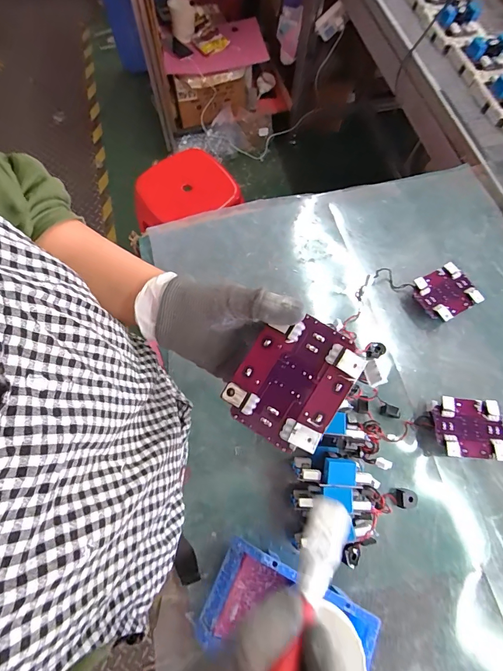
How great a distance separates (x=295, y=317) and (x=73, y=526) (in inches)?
7.34

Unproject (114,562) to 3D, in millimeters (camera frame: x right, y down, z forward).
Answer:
(-82, 136, 218)

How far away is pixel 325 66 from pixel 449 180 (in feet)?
3.930

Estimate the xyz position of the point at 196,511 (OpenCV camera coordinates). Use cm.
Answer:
(-7.9, 24.9, 51.5)

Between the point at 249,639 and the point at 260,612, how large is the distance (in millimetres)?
12

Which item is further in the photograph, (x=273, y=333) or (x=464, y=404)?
(x=464, y=404)

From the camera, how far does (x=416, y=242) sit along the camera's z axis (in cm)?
67.1

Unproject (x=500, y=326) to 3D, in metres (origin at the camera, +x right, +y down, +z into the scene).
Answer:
(0.417, -0.016, 0.612)

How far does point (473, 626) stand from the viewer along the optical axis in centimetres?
46.1

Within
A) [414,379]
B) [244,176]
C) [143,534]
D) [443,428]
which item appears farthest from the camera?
[244,176]

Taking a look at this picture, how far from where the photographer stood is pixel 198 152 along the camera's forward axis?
3.757 ft

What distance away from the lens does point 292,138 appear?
1.789 metres

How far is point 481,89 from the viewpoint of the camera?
0.786 m

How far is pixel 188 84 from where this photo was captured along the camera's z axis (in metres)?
1.460

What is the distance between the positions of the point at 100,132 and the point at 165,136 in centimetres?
41.1

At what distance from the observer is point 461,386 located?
1.902 feet

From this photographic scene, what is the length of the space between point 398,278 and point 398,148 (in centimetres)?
141.3

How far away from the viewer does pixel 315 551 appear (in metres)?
0.231

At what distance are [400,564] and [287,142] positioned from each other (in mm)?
1860

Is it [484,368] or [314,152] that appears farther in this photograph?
[314,152]

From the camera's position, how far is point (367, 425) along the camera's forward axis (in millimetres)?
500

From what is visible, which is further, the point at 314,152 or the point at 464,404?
the point at 314,152

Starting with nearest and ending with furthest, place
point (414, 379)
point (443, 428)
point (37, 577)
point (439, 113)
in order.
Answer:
1. point (37, 577)
2. point (443, 428)
3. point (414, 379)
4. point (439, 113)
